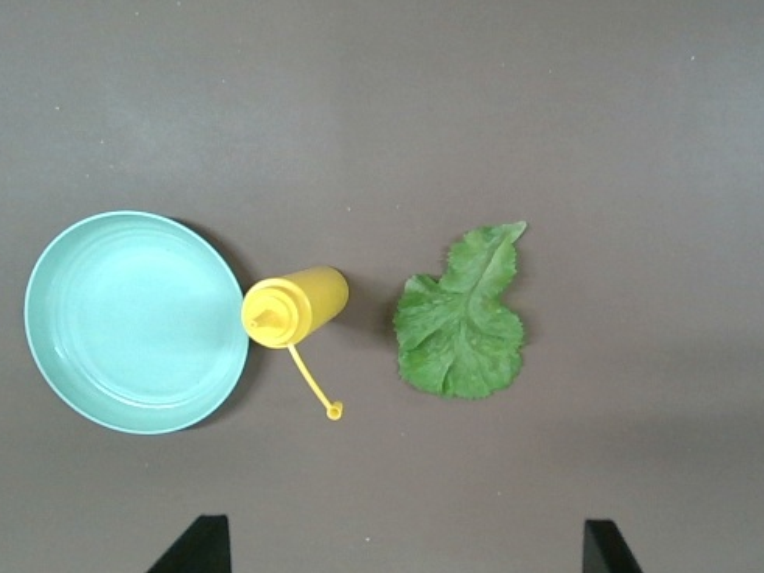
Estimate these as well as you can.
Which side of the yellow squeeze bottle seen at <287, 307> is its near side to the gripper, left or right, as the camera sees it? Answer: right
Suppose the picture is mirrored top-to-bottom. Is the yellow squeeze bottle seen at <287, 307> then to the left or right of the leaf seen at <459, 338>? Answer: left
